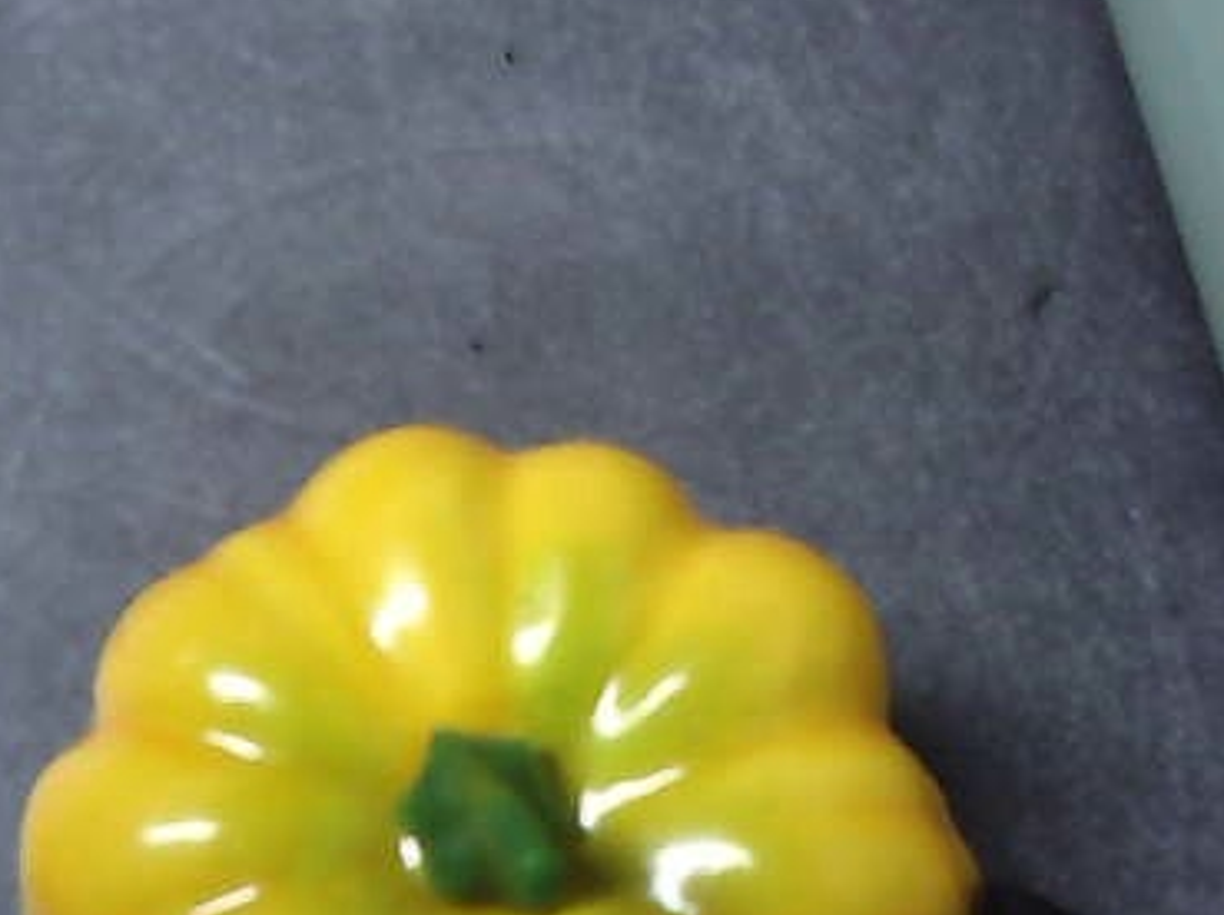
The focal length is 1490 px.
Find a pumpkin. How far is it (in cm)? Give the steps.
Position in the image: (482, 896)
Opposite edges: (26, 886), (968, 912)
Size in pixels = √((968 - 26)² + (912 - 886)²) = 942 px
True size ≈ 7.4 cm
Distance from the camera = focal length · true size / size in pixels = 1490 · 7.4 / 942 = 11.7 cm
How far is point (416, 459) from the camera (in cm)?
12.8
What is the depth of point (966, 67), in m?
0.193
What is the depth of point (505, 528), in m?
0.124
